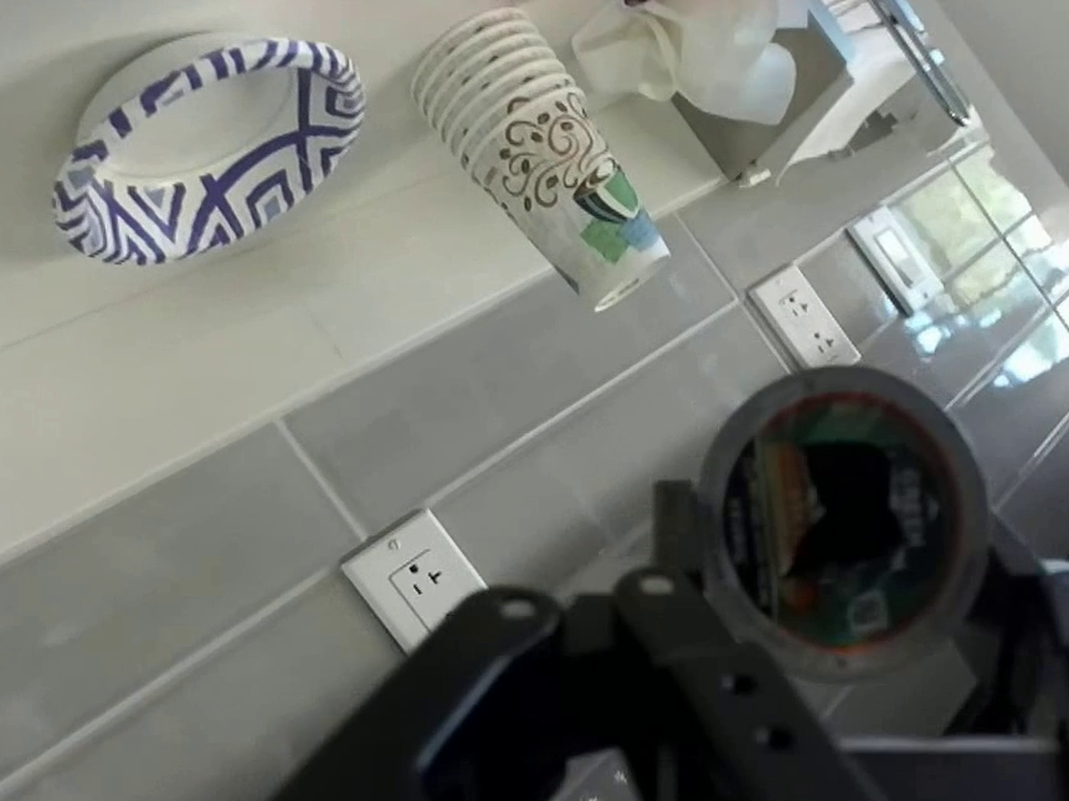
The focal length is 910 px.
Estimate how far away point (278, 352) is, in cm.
56.2
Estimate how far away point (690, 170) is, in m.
0.756
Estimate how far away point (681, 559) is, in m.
0.133
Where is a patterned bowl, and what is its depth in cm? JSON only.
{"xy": [221, 126], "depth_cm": 44.1}
